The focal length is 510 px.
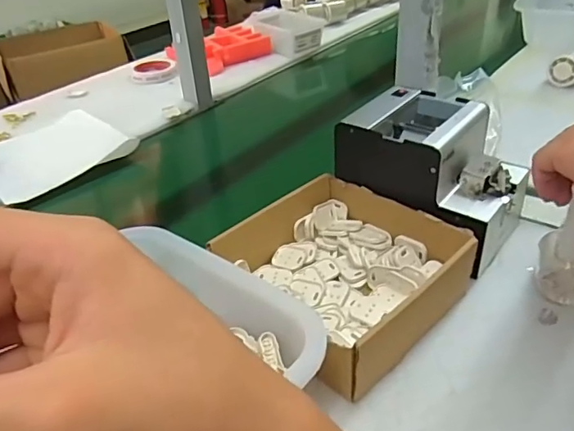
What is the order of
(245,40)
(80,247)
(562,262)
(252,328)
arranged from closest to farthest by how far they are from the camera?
1. (80,247)
2. (252,328)
3. (562,262)
4. (245,40)

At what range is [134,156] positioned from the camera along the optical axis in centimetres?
82.2

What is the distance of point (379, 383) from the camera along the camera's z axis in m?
0.452

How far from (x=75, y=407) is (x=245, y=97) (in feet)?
3.547

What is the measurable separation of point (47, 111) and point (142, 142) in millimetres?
293

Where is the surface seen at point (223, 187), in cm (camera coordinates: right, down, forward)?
(-12.8, -5.7, 103.0)

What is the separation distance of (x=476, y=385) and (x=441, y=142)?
0.742ft

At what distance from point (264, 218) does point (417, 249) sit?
16.8cm

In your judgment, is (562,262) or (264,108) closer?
(562,262)

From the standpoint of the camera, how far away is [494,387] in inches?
16.94

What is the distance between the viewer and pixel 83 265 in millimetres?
137

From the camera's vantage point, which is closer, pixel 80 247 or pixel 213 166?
pixel 80 247

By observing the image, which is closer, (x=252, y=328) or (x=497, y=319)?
(x=252, y=328)

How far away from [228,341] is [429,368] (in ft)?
1.137

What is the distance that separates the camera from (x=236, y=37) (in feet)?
3.970

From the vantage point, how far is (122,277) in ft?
0.460

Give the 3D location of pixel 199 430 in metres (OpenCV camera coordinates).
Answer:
(-0.023, 0.057, 0.135)

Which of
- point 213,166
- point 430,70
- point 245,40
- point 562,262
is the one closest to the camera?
point 562,262

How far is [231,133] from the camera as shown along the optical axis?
3.793ft

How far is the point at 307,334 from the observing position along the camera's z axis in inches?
15.36

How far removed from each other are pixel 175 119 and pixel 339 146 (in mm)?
462

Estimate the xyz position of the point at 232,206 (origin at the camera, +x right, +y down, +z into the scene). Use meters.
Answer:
(-0.112, -0.018, 1.043)

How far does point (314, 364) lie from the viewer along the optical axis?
374 mm
